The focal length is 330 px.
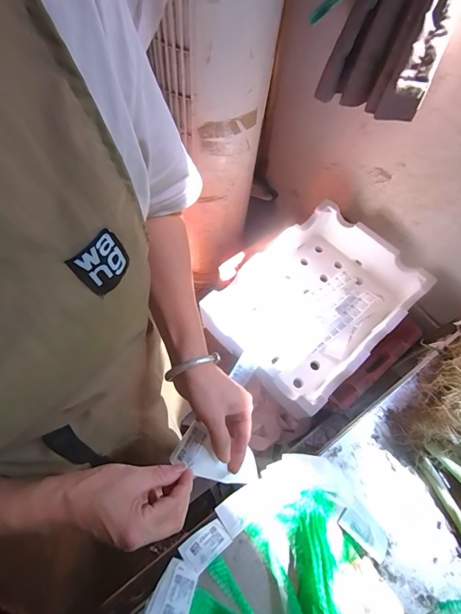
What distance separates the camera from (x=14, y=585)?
39.06 inches

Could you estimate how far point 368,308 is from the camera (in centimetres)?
111.5

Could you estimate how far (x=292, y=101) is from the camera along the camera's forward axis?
3.723 feet

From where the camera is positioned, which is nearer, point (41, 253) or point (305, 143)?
point (41, 253)

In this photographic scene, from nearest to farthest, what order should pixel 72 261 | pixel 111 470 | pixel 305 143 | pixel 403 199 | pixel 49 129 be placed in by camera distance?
pixel 49 129 → pixel 72 261 → pixel 111 470 → pixel 403 199 → pixel 305 143

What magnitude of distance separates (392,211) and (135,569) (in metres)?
1.46

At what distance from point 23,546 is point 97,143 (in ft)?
4.52

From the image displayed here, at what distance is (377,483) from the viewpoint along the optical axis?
45.6cm

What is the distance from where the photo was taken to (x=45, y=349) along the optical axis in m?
0.22

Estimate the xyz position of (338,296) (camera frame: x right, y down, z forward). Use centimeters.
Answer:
(37.3, -3.8, 113.3)

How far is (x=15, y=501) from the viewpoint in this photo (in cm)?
27.4

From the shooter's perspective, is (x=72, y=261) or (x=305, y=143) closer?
(x=72, y=261)

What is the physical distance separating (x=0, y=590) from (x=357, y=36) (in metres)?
1.76

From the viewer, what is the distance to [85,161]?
198 mm

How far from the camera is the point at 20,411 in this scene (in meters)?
0.22

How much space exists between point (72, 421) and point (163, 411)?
191 mm

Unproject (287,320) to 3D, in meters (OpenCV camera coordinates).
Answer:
(0.193, 0.045, 1.123)

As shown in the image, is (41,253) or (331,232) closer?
(41,253)

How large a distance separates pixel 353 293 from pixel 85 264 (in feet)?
3.41

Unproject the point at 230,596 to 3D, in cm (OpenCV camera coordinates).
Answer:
(0.0, 33.4, 38.0)

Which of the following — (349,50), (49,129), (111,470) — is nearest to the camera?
(49,129)

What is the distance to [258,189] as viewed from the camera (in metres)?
1.53

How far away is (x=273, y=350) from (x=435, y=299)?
0.58 metres
